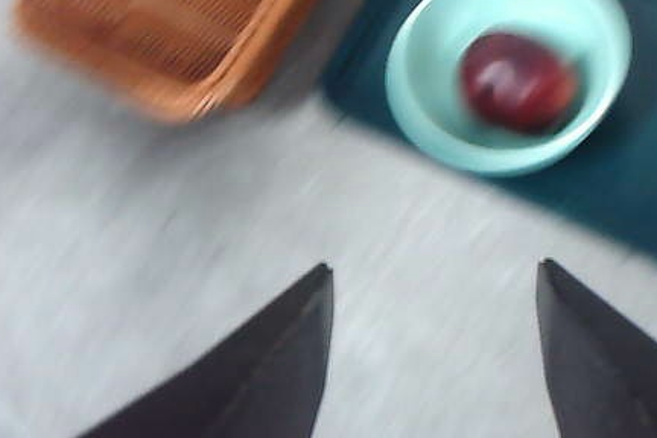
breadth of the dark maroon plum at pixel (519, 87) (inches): 2.4
